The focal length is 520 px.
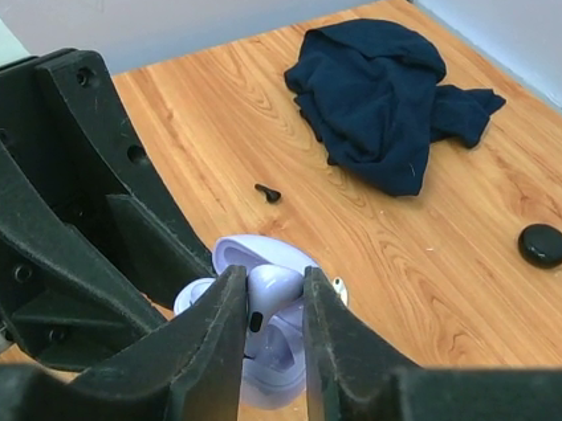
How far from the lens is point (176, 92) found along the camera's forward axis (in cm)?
66.6

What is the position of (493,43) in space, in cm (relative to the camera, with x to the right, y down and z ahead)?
(31.5, -24.8, 75.1)

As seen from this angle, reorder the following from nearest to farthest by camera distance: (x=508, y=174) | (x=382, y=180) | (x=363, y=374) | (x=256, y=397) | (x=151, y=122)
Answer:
(x=363, y=374)
(x=256, y=397)
(x=382, y=180)
(x=508, y=174)
(x=151, y=122)

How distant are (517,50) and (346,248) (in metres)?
0.433

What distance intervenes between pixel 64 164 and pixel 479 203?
0.468 metres

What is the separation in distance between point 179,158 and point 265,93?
6.10 inches

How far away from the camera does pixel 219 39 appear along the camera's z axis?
763mm

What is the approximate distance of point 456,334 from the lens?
456 mm

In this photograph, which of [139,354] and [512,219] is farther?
[512,219]

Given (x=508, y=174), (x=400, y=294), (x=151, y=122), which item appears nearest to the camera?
(x=400, y=294)

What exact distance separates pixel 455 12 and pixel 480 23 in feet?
0.170

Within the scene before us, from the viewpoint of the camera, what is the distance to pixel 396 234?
52.7 cm

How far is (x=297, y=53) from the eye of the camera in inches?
28.73

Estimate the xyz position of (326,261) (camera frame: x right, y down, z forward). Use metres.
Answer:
(0.045, 0.050, 0.504)

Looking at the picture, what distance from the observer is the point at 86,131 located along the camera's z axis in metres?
0.182

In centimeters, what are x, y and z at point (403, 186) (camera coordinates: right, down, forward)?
(12.7, -2.5, 53.1)

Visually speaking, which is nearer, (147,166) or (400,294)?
(147,166)

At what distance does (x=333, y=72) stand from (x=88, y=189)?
1.511ft

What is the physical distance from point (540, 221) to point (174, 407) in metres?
0.560

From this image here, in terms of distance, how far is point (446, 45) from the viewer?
75.6 centimetres

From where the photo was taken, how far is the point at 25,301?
0.188m

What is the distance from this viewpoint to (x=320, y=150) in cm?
60.4

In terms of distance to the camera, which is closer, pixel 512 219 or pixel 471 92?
pixel 512 219
